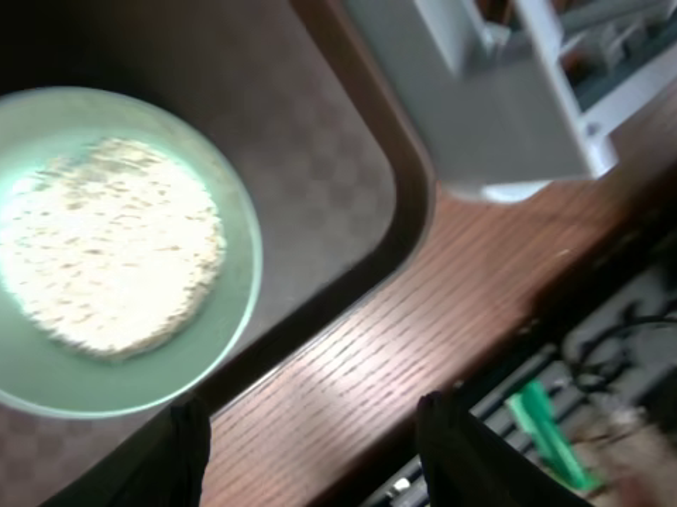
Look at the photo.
How far from the camera would you say pixel column 52, row 376 is?
a. 11.5 centimeters b. 17.6 centimeters c. 7.5 centimeters d. 26.9 centimeters
b. 17.6 centimeters
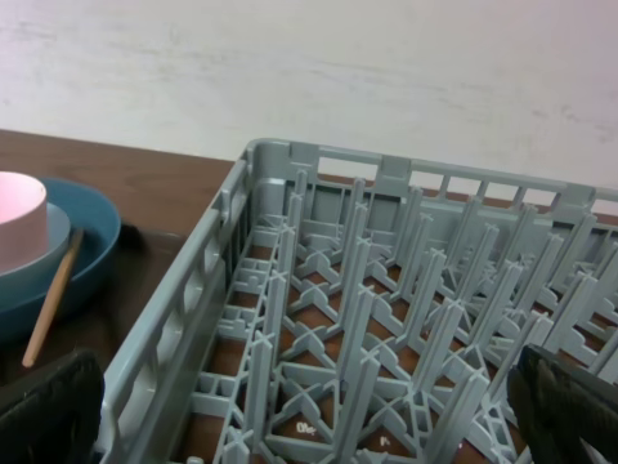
How far from the camera would you say pixel column 362, row 402 is?
a. 21.8 centimeters b. 34.2 centimeters c. 53.6 centimeters d. 13.9 centimeters
a. 21.8 centimeters
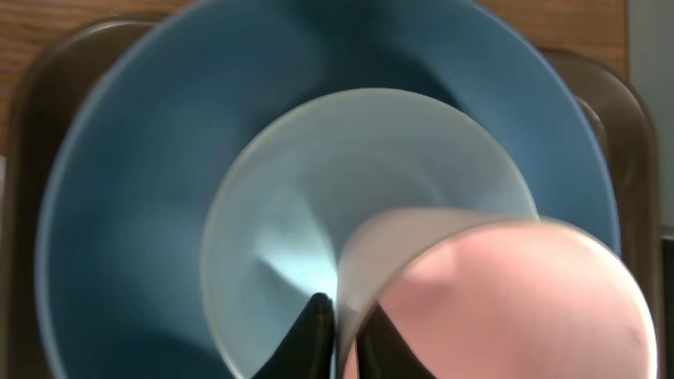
How far from the camera would you say pixel column 524, row 36 is?
a. 7.1 centimeters b. 11.5 centimeters c. 4.4 centimeters d. 18.7 centimeters
d. 18.7 centimeters
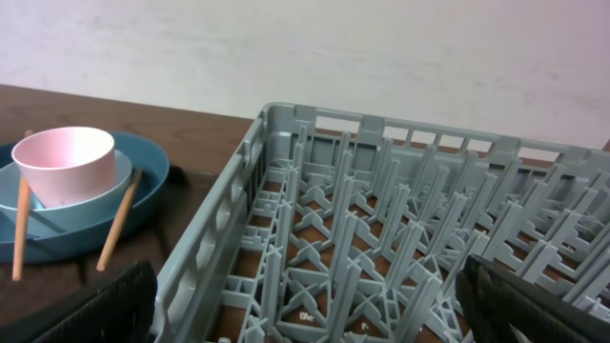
How far from the camera would you say pixel column 60, row 258 is?
a. 27.0 centimeters b. 12.9 centimeters
a. 27.0 centimeters
